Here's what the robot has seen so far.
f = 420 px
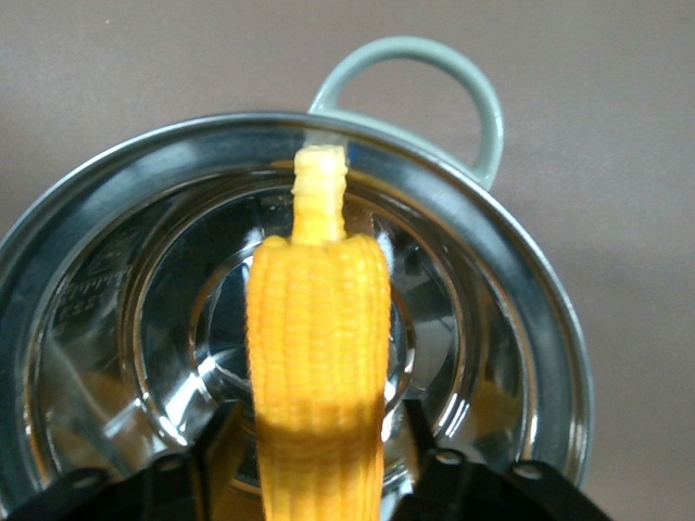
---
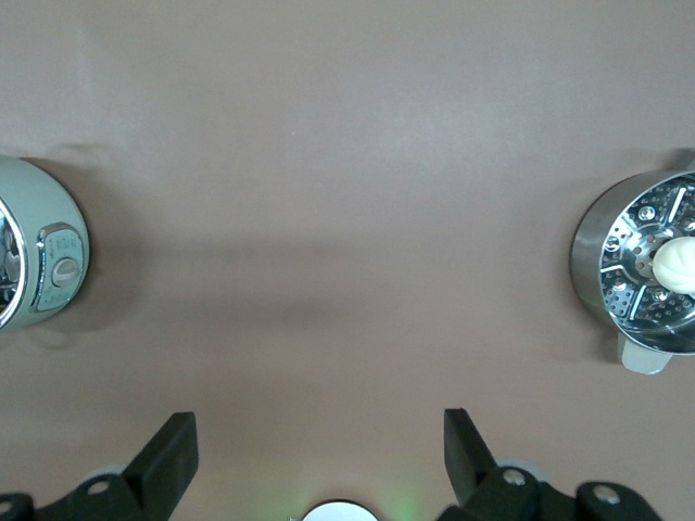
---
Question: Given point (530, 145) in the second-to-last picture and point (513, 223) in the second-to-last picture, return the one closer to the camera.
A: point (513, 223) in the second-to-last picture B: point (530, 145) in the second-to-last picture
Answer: A

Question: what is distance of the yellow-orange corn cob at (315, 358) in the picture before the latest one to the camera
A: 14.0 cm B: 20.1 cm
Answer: A

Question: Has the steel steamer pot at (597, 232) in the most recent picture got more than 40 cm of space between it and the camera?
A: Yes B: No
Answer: A

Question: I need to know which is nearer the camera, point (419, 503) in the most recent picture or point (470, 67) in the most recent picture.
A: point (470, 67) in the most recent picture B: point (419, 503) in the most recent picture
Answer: A

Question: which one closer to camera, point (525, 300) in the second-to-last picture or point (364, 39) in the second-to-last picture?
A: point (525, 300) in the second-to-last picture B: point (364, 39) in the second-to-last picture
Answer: A

